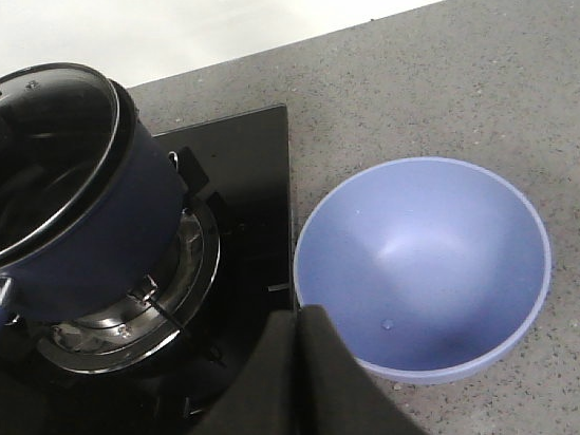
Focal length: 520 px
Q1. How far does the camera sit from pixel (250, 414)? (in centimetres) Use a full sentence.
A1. Pixel (250, 414) lies at roughly 7.4 centimetres from the camera.

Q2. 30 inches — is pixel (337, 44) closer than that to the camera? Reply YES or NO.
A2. YES.

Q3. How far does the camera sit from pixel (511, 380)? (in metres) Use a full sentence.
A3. Along the camera's viewing axis, pixel (511, 380) is 0.323 metres out.

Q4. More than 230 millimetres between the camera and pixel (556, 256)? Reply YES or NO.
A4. YES.

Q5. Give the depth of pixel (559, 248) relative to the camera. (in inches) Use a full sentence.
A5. The depth of pixel (559, 248) is 14.3 inches.

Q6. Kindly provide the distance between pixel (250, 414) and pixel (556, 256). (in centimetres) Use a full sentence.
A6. The segment joining pixel (250, 414) and pixel (556, 256) has a length of 34.3 centimetres.

